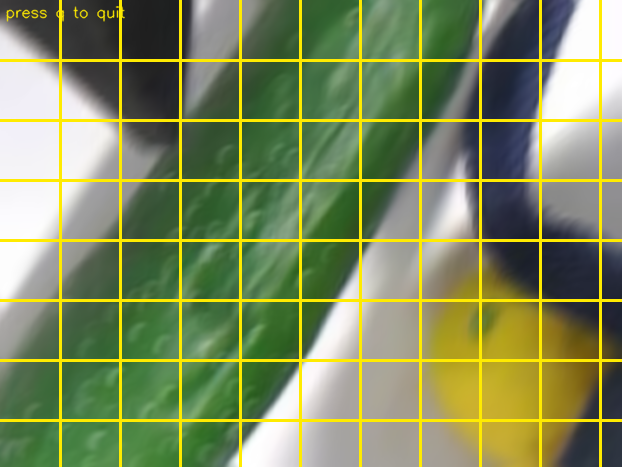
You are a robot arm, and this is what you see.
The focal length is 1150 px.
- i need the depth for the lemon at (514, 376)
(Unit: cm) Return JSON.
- {"result_cm": 21.9}
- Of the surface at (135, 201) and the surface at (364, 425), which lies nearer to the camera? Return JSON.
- {"result": "surface at (135, 201)"}
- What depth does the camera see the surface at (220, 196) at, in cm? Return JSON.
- {"result_cm": 20.5}
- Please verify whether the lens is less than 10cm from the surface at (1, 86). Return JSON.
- {"result": false}
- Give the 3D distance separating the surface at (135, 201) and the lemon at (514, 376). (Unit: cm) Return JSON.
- {"result_cm": 7.8}
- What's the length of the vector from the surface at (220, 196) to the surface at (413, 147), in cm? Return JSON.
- {"result_cm": 4.1}
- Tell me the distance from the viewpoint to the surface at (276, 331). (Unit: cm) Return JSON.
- {"result_cm": 20.8}
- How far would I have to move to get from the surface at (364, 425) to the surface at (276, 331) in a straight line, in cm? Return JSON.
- {"result_cm": 5.6}
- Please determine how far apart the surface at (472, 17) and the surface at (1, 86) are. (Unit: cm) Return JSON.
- {"result_cm": 9.1}
